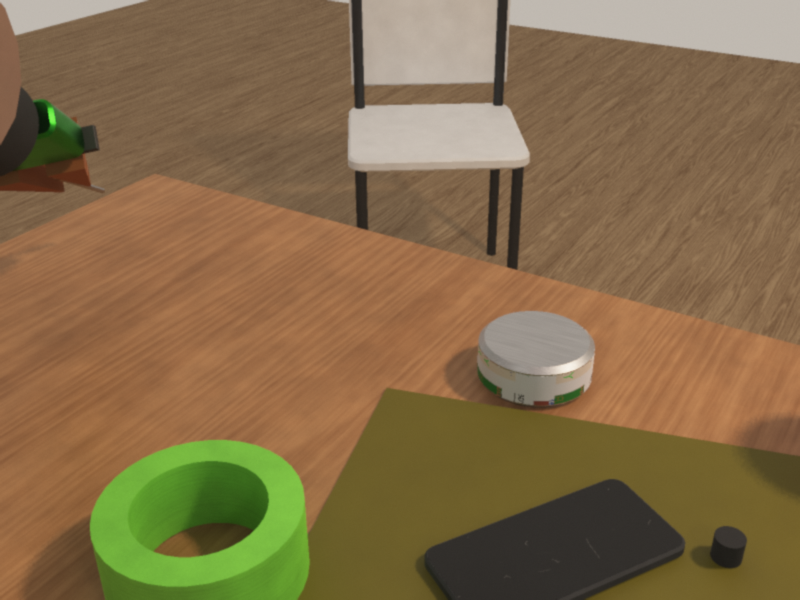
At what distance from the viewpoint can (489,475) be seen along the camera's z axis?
601 mm

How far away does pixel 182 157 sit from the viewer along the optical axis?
349.4 cm

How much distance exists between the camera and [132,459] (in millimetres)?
621

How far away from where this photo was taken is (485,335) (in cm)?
68.6

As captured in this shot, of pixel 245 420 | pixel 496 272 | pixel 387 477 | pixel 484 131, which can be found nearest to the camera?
pixel 387 477

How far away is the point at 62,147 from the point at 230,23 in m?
4.90

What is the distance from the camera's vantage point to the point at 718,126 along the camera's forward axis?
3.74 m

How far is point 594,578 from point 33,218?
112.83 inches

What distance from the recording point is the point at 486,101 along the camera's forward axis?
4.04m

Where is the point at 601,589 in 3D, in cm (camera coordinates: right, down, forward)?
(11.1, 16.0, 51.3)

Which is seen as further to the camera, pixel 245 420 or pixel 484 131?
pixel 484 131

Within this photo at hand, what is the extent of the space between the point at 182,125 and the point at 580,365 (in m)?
3.40

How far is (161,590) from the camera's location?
1.513 feet

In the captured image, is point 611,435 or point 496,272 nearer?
point 611,435

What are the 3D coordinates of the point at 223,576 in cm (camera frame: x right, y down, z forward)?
(-8.8, 13.8, 46.4)

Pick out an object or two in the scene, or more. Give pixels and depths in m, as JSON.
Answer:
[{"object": "cap", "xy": [728, 547], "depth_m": 0.523}]

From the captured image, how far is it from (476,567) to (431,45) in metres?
2.12

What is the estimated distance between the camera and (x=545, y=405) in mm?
661
